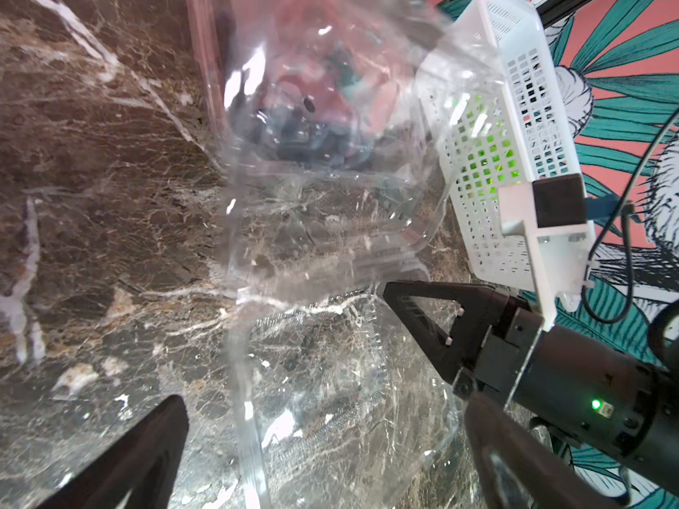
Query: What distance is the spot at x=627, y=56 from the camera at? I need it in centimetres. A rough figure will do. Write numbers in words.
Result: Forty-seven centimetres
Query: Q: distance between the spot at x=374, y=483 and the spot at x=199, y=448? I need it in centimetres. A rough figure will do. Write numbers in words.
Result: Sixteen centimetres
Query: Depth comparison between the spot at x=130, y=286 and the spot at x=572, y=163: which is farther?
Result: The spot at x=572, y=163
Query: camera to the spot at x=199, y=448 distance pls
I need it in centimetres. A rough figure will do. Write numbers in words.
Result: Sixteen centimetres
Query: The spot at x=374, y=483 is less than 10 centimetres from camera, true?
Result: Nope
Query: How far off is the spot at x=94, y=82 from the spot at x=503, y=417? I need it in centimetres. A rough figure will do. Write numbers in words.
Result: Twenty-three centimetres
